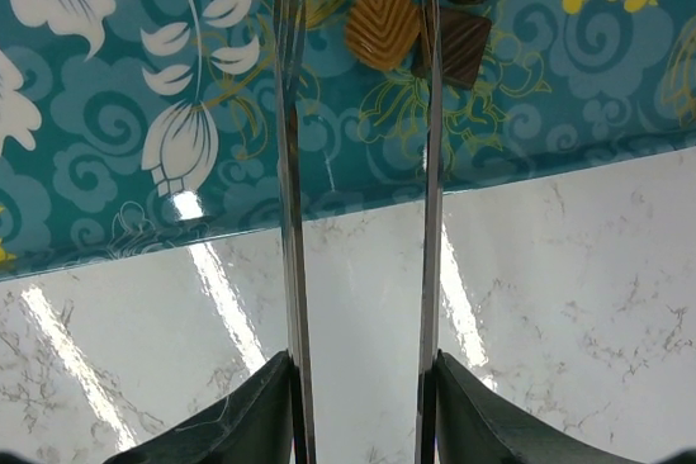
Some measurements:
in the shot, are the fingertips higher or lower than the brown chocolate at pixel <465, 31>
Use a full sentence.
In the shot, the fingertips appear lower than the brown chocolate at pixel <465, 31>.
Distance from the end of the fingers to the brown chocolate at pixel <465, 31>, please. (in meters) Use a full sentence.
The straight-line distance between the gripper tips and the brown chocolate at pixel <465, 31> is 0.132 metres.
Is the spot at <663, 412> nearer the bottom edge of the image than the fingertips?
Yes.
